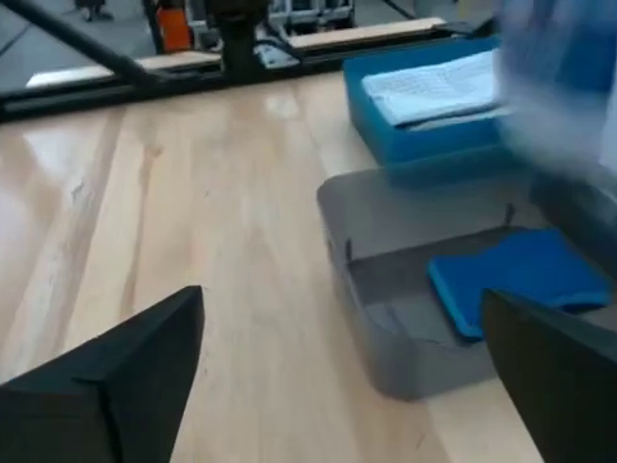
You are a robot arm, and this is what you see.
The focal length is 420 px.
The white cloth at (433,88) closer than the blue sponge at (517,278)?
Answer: no
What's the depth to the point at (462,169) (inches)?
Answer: 12.2 inches
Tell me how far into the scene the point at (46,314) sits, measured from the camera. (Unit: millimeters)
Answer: 325 millimeters
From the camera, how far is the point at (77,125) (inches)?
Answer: 22.4 inches
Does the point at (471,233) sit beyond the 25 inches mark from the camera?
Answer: no
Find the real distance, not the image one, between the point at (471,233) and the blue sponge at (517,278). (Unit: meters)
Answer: 0.070 meters
